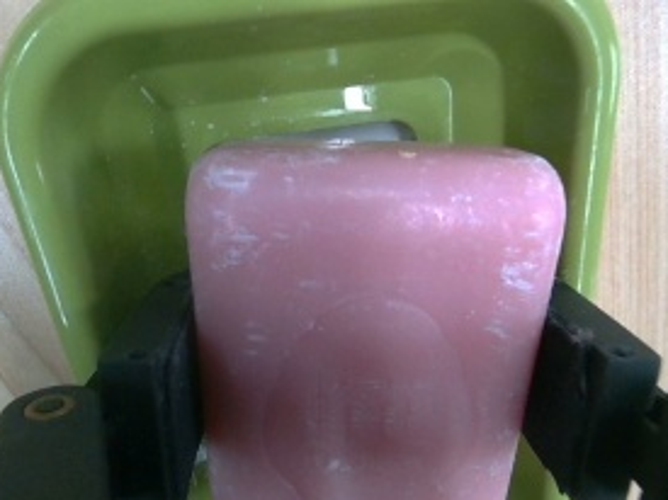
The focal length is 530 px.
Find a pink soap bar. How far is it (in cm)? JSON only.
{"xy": [372, 248], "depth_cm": 7.0}
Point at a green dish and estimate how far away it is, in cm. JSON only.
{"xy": [142, 78], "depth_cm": 8.7}
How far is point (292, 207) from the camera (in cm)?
6.8
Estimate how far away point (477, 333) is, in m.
0.075
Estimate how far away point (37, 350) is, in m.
0.116
